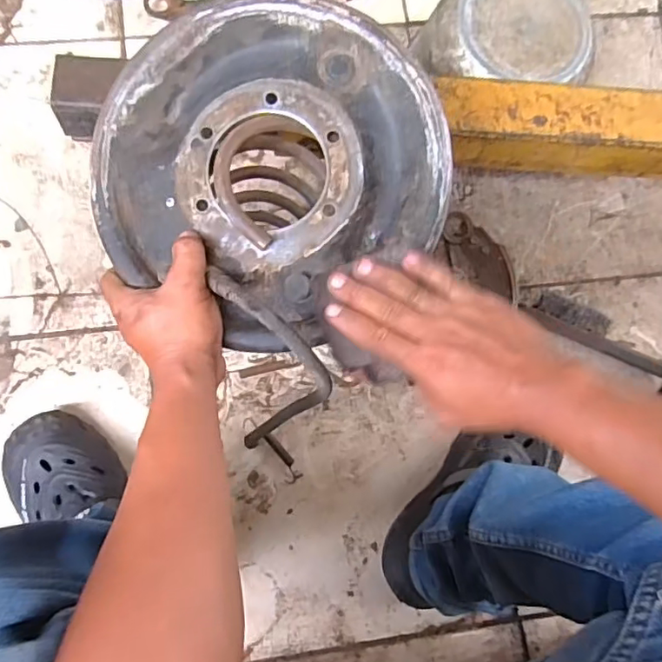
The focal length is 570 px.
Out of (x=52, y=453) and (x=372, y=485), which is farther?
(x=372, y=485)

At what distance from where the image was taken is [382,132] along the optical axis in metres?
0.452

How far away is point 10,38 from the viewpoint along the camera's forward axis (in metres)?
0.723

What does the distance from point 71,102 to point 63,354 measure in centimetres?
29.0

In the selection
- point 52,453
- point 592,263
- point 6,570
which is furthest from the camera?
point 592,263

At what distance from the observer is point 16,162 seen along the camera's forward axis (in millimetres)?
691

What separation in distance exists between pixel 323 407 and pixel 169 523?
0.420m

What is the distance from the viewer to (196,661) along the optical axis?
0.250 meters

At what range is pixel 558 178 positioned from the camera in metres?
0.838

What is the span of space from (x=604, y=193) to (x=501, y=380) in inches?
22.94

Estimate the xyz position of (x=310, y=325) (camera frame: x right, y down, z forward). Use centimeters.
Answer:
(-1.7, -0.4, 42.8)

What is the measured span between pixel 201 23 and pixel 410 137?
18.2cm

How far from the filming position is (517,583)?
51.5 centimetres

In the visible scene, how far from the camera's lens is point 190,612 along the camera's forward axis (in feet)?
0.869

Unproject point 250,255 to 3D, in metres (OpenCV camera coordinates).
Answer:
(-0.063, -0.058, 0.431)

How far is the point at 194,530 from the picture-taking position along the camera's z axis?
0.981ft

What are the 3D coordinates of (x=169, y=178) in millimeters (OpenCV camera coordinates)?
(-127, -119, 432)

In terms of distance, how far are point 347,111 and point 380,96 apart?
0.093 feet

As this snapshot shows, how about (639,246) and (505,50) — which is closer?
(505,50)

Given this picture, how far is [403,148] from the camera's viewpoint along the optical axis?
1.463 ft

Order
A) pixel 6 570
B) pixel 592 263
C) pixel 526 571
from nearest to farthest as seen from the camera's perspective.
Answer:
pixel 6 570
pixel 526 571
pixel 592 263

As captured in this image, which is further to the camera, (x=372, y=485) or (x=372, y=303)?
(x=372, y=485)

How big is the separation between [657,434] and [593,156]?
450 millimetres
